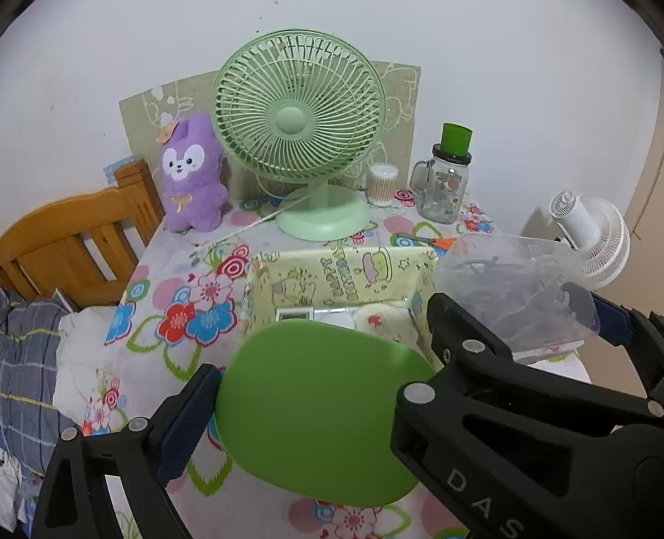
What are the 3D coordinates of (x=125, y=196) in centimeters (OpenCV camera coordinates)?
(-43.8, -16.6, 45.7)

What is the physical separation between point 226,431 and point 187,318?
29.5 cm

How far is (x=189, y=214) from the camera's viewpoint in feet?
1.468

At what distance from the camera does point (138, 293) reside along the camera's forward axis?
14.48 inches

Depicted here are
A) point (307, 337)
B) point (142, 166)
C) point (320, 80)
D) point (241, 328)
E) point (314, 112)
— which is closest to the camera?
point (307, 337)

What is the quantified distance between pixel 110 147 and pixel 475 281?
67.4 cm

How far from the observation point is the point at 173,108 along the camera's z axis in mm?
402

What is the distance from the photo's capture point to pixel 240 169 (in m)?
0.522

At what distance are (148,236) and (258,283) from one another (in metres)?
0.450

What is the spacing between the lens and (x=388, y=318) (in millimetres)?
316

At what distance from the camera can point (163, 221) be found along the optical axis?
52.0cm

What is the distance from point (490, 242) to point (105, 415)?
41.8 cm

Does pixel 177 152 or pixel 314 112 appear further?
pixel 177 152

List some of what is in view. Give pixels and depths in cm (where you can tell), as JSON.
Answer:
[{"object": "yellow box", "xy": [338, 277], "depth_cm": 30.0}, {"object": "green lid", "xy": [319, 407], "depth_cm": 9.5}, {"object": "headboard", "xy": [67, 246]}]

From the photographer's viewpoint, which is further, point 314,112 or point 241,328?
point 314,112

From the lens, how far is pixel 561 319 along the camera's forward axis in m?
0.102

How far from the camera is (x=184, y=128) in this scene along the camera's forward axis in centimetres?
40.9

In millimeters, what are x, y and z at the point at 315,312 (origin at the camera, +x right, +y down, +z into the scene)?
(-20, 51, 327)
